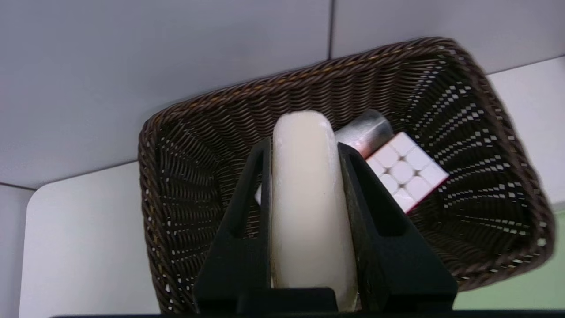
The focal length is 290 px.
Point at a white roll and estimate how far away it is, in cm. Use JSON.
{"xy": [312, 255], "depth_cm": 8.9}
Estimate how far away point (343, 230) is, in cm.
9.4
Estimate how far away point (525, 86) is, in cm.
33.7
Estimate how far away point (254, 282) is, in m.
0.072
